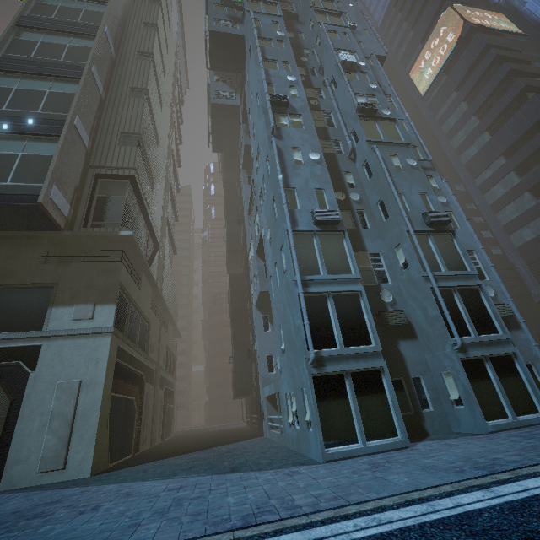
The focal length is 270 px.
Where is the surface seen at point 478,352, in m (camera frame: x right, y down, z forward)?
(8.24, 3.25, 10.66)

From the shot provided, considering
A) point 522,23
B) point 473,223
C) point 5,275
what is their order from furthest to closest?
1. point 522,23
2. point 473,223
3. point 5,275

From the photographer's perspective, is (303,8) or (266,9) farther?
(303,8)

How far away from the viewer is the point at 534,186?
26297 millimetres

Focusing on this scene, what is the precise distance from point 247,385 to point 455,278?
18548 mm

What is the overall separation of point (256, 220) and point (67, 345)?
13509 mm

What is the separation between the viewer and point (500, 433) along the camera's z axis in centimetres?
916

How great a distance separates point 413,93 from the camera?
40.5 metres

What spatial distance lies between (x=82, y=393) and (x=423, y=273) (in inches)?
648

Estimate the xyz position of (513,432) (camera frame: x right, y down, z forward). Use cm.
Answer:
(814, 543, 902)

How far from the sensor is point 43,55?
19453 millimetres

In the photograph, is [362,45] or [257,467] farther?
[362,45]

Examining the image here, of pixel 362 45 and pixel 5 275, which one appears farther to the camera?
pixel 362 45

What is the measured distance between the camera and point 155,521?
16.9 ft

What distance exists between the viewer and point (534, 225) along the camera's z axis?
86.2 feet

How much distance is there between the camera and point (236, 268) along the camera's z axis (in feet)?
113

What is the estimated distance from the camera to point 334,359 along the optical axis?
9.66 m

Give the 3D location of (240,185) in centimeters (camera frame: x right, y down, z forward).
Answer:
(-318, -927, 2952)

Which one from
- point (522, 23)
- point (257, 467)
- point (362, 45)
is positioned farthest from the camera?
point (522, 23)

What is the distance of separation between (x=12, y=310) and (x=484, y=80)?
48.2 metres

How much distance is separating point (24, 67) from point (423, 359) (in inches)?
1171

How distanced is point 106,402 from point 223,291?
5536 cm

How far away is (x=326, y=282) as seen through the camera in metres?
11.1
